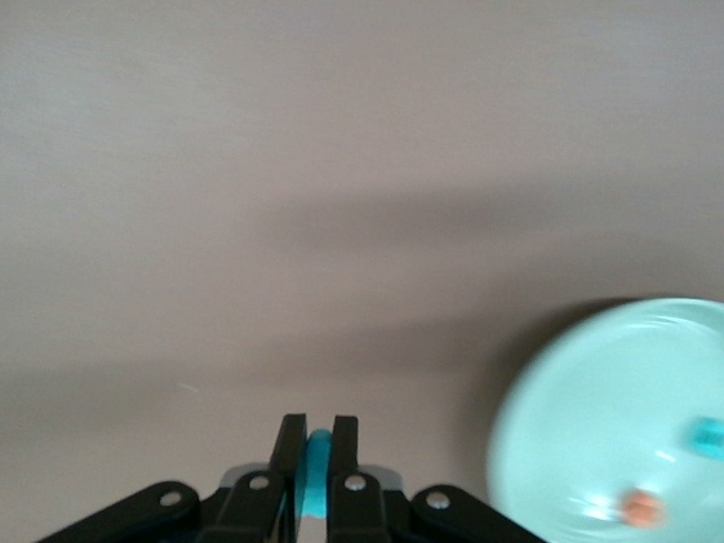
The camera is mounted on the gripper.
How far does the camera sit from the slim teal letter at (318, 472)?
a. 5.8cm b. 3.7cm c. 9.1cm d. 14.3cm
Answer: d. 14.3cm
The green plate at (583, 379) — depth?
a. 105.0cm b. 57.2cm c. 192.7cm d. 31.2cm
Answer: d. 31.2cm
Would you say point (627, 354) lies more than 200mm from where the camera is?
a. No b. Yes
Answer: b. Yes
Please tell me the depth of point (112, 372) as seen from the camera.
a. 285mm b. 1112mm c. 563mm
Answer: a. 285mm
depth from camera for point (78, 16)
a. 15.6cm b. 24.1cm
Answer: b. 24.1cm
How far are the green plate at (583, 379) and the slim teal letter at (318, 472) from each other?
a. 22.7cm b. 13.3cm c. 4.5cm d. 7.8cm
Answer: a. 22.7cm
